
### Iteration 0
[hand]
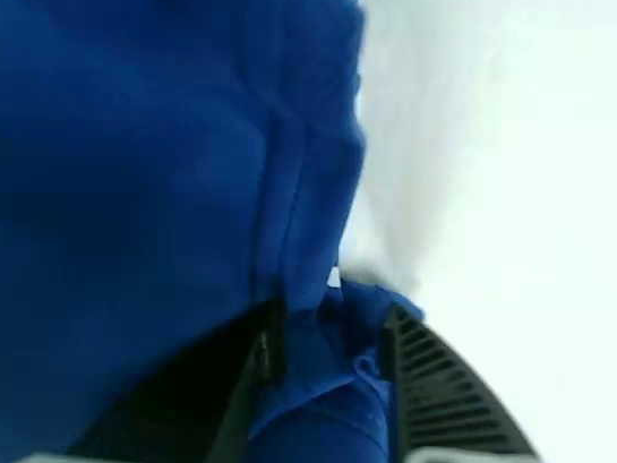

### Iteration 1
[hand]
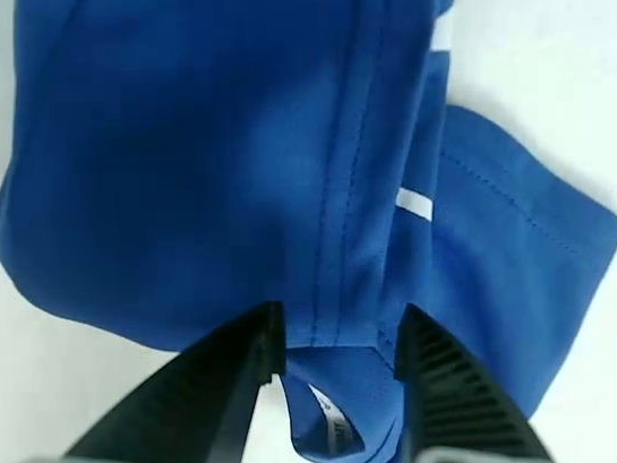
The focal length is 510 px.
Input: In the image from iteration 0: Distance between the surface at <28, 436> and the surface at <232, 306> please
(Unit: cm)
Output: It comes to 7.0 centimetres.
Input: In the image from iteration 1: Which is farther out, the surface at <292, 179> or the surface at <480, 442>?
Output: The surface at <292, 179>, by depth.
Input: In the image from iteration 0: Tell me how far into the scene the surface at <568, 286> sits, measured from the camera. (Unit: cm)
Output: The depth is 14.9 centimetres.
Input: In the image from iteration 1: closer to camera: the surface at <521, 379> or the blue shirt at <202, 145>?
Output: Looks like the blue shirt at <202, 145>.
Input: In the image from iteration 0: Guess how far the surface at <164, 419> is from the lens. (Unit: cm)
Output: That's 9.3 centimetres.
